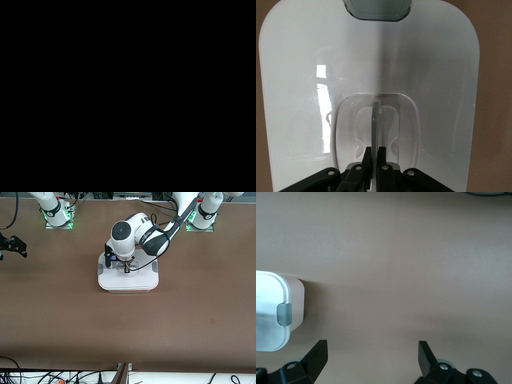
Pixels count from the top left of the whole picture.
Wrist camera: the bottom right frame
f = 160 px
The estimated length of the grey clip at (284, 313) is 6.8 centimeters.
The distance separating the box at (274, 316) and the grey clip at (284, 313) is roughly 3.5 centimeters.
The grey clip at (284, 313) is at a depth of 44.0 centimeters.
